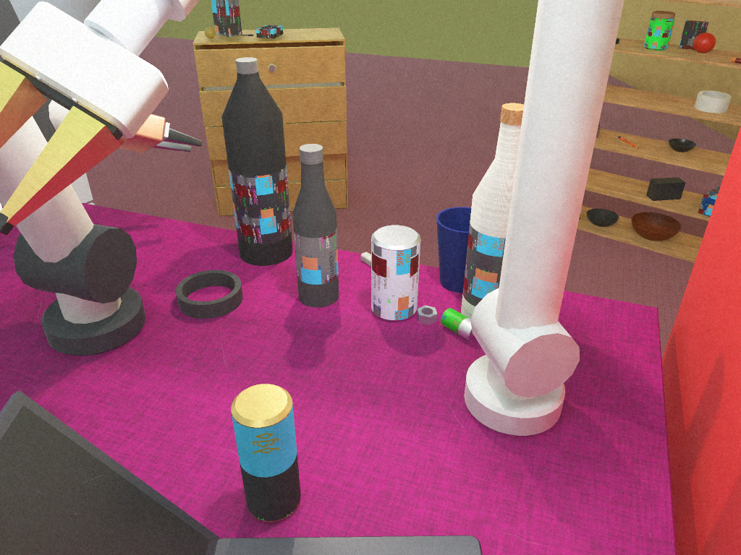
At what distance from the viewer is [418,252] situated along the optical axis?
80.8 centimetres

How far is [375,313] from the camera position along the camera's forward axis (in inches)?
33.70

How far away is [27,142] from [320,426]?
1.422 ft

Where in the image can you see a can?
(267,451)

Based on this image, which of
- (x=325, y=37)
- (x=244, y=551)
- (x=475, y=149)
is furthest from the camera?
(x=475, y=149)

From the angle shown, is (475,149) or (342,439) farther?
(475,149)

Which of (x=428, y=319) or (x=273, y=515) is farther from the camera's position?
(x=428, y=319)

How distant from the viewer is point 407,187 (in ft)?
9.285

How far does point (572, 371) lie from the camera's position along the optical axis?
2.110 ft

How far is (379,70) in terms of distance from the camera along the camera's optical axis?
469.6 centimetres

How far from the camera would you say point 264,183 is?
903mm

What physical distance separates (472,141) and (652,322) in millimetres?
2646

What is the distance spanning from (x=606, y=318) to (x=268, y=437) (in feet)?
1.799

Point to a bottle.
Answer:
(257, 169)

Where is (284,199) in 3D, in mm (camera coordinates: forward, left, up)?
(943, 133, 122)

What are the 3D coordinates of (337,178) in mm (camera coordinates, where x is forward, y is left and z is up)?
(2548, 138, 418)

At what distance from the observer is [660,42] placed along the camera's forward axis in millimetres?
2067

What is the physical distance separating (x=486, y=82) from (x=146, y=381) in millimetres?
4121

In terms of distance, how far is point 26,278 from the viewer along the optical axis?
2.479ft
